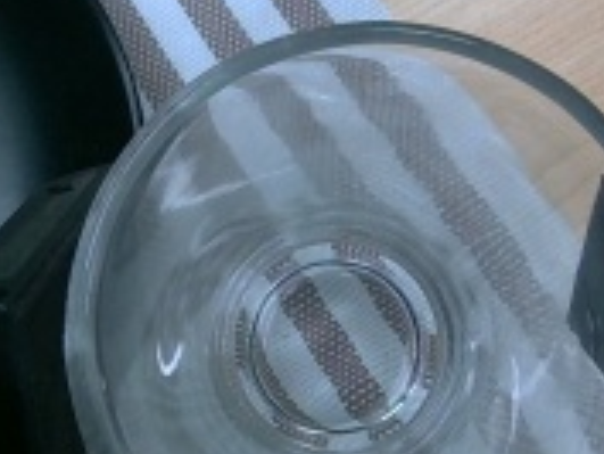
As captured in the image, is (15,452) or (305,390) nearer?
(15,452)

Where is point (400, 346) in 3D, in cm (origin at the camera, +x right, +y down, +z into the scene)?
(2.3, 2.8, 17.7)

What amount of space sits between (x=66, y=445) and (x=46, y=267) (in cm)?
2.0

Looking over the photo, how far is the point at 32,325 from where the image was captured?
74 mm

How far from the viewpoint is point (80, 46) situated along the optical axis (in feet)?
0.619

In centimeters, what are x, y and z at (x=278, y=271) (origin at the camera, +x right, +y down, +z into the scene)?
(-0.6, 1.0, 17.7)

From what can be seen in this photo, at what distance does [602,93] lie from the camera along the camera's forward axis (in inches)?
8.12

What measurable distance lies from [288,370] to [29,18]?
11.6cm

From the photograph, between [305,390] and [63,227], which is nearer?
[63,227]

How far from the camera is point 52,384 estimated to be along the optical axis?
0.078 m

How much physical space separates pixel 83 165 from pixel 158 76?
3.7cm

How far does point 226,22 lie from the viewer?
213mm

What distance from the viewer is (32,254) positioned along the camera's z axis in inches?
3.13

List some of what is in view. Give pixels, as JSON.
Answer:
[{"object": "clear glass", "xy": [387, 325]}]

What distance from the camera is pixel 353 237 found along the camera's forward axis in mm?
173

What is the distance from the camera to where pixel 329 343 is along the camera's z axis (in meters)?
0.179

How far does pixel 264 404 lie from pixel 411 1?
0.120 m
